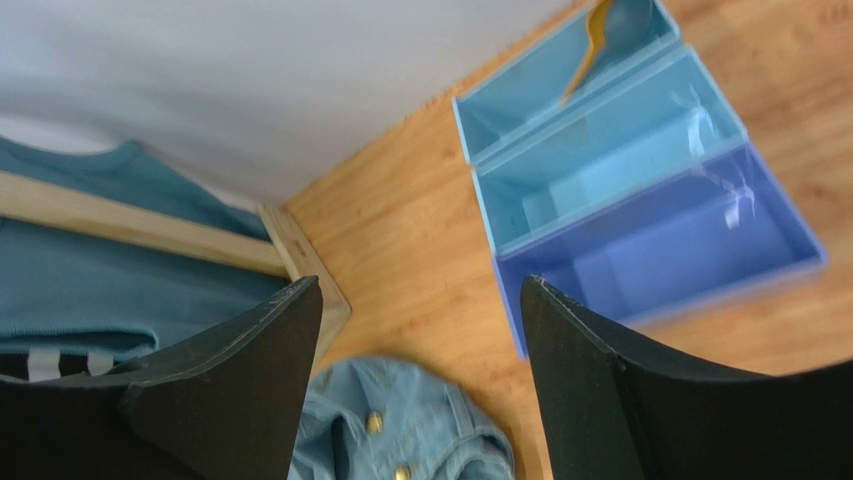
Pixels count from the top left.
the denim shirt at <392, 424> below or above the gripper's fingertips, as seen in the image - below
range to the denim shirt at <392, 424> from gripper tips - 289 mm
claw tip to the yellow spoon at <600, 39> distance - 280 mm
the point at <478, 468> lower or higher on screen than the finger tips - lower
